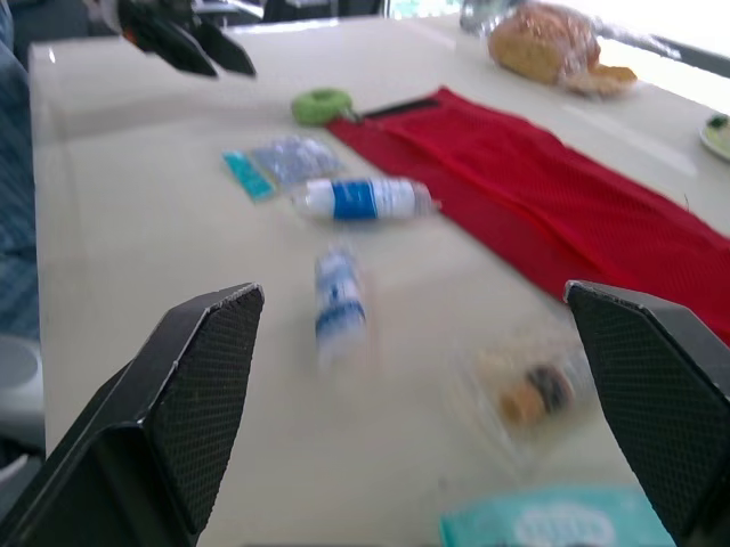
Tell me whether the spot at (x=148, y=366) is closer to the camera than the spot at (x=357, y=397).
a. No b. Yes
b. Yes
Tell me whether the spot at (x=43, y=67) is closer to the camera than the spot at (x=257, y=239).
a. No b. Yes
a. No
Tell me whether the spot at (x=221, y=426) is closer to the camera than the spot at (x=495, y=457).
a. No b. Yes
b. Yes
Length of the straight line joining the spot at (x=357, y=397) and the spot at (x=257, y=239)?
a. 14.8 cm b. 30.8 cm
a. 14.8 cm
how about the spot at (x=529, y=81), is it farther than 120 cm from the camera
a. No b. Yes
a. No
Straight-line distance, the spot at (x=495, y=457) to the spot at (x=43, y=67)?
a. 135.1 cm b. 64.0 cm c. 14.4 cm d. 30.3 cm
b. 64.0 cm
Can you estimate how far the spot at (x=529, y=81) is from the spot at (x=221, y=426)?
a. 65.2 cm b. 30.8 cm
a. 65.2 cm
